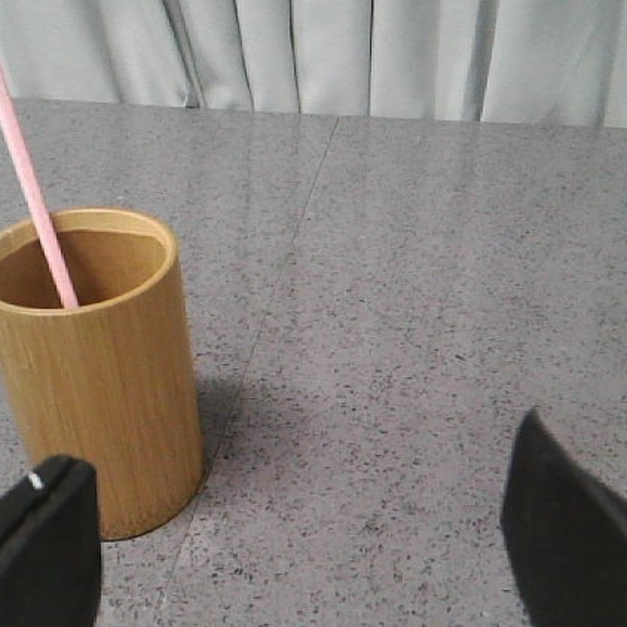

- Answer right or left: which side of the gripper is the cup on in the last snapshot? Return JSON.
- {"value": "left"}
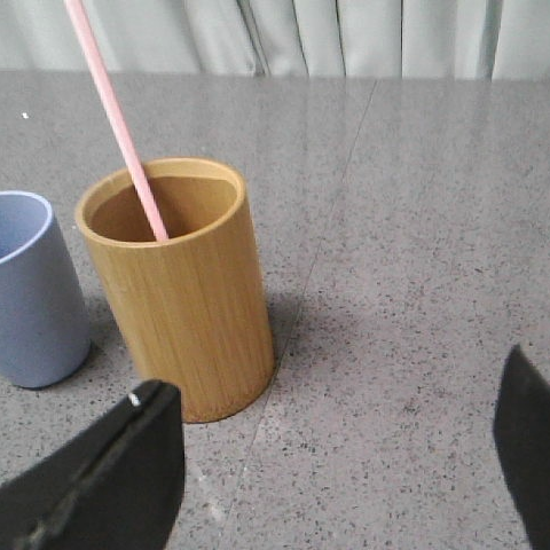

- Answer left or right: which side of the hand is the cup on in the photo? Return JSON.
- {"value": "left"}
